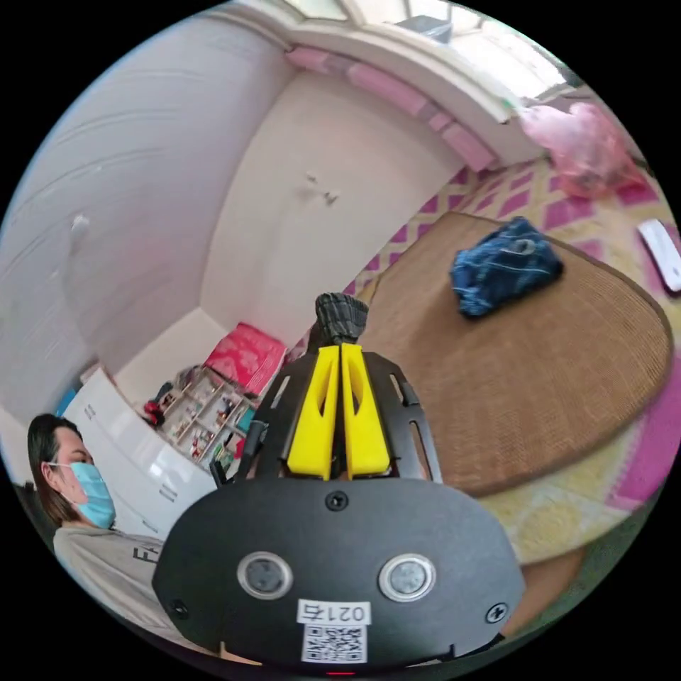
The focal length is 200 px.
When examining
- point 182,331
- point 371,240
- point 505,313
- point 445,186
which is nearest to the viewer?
point 505,313

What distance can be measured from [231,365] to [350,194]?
2.94m

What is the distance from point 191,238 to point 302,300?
1981 mm

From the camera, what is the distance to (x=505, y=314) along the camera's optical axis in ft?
1.17

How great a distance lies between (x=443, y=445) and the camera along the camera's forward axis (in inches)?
11.74

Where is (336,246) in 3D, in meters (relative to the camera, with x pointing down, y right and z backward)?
(-1.212, -0.084, -2.265)

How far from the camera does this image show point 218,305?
337.2 cm

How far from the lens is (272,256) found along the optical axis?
253.7 centimetres

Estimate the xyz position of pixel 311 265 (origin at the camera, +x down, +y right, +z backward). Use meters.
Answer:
(-1.063, -0.416, -2.500)

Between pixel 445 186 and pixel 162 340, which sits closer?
pixel 445 186

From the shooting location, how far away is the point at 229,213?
2235 mm

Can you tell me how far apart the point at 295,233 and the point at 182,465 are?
3194mm

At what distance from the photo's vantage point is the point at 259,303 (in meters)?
3.09

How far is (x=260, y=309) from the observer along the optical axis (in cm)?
316.1

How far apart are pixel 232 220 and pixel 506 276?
3216 millimetres

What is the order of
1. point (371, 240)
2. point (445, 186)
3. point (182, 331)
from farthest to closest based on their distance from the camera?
1. point (182, 331)
2. point (371, 240)
3. point (445, 186)

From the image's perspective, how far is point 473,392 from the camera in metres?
0.32

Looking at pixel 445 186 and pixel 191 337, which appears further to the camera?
pixel 191 337

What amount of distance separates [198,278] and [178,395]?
6.737 ft

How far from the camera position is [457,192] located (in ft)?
4.90

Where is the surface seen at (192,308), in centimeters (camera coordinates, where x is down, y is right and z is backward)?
(-77.0, -307.2, -338.1)

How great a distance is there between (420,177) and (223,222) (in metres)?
2.69

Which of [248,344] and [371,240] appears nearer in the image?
[371,240]
